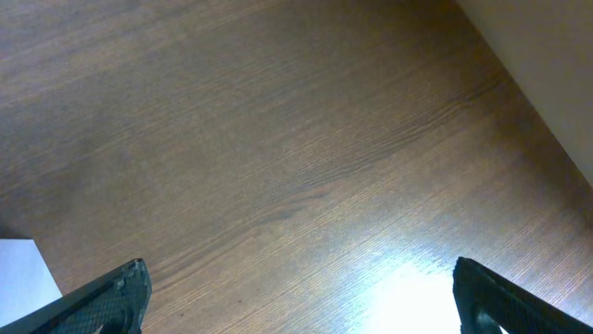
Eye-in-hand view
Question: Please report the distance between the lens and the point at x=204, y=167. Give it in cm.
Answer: approximately 36.7 cm

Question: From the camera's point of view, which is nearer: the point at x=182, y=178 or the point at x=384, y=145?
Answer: the point at x=182, y=178

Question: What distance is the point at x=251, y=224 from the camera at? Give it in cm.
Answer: approximately 35.9 cm

